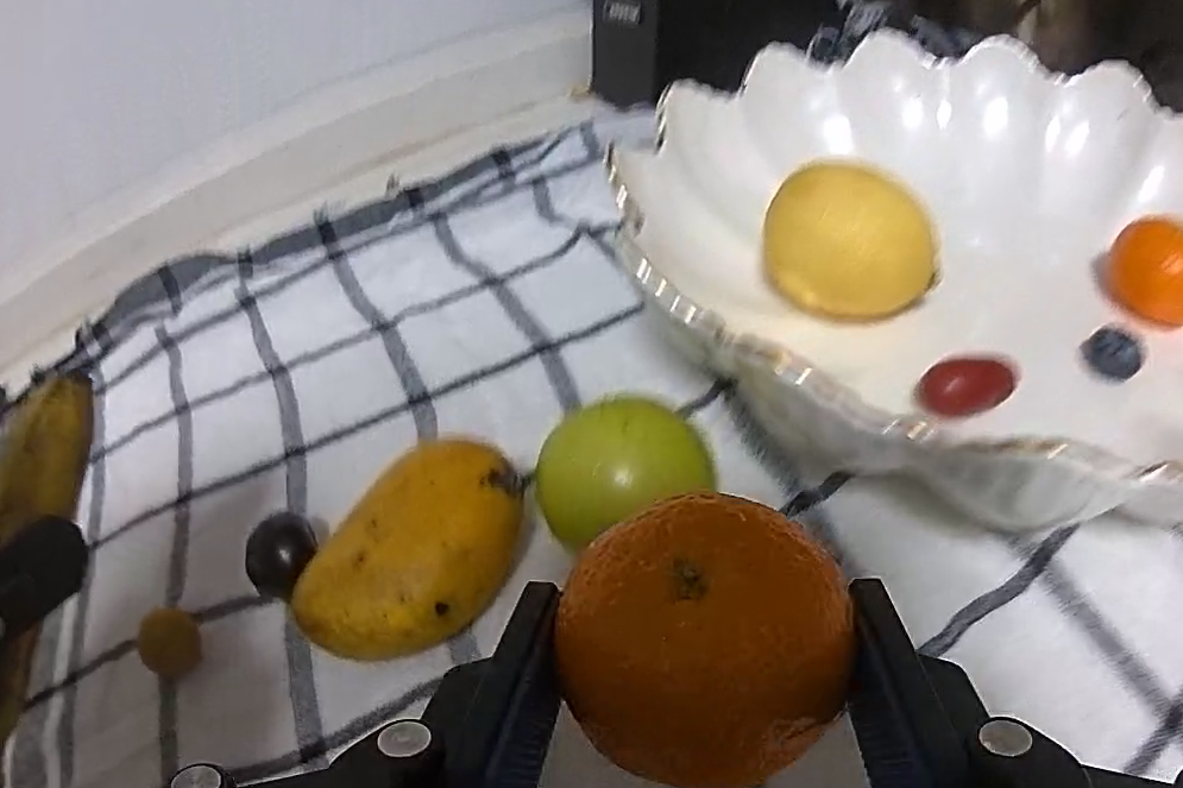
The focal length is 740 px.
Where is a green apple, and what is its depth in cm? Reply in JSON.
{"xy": [623, 470], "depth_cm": 18.0}
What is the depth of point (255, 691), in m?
0.179
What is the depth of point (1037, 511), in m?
0.165
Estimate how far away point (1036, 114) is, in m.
0.315
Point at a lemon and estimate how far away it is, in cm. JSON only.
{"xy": [849, 238], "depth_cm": 23.4}
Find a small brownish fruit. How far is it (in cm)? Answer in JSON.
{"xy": [169, 642], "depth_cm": 17.5}
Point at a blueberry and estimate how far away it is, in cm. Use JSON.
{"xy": [1114, 353], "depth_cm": 22.6}
